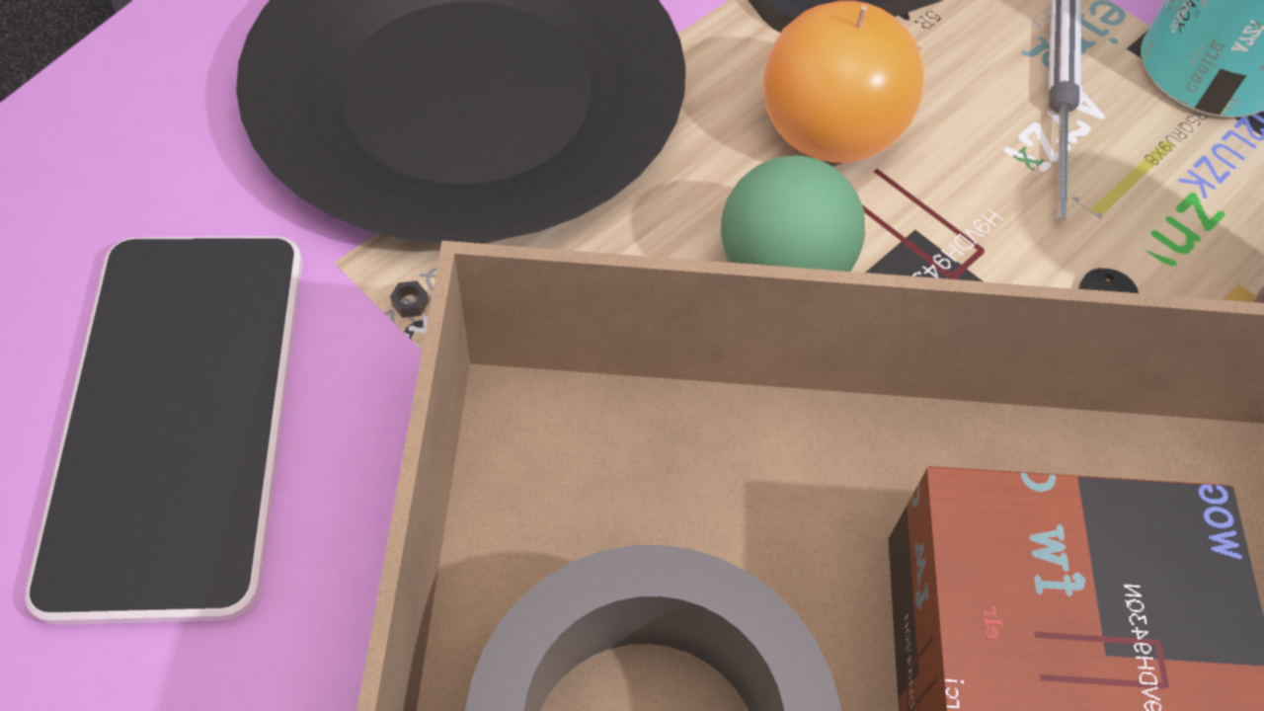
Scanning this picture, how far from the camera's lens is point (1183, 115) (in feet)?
1.759

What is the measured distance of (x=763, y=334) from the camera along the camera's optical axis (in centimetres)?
41.5

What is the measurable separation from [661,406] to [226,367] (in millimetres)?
165

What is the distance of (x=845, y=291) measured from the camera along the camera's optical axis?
389 mm

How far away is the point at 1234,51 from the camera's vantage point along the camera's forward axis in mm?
501

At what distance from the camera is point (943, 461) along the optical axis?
43.3 cm

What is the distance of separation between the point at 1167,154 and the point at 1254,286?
0.246ft

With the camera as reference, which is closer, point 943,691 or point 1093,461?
point 943,691

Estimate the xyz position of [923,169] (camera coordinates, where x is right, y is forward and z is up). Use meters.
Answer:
(0.130, 0.511, 0.083)

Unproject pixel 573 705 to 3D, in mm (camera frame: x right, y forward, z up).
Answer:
(-19, 380, -116)

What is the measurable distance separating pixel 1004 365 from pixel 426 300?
8.80 inches

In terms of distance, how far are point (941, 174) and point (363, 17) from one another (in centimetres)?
27.4

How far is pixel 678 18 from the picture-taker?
1.818 ft

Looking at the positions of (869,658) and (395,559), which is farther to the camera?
(869,658)

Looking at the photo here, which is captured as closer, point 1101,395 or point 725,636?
point 725,636

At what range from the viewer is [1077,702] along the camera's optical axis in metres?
0.327

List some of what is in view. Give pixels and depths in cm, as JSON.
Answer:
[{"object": "plate", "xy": [459, 109], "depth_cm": 51.2}, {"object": "screwdriver", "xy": [1065, 81], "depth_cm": 52.5}]

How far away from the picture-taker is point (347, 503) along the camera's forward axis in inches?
16.40
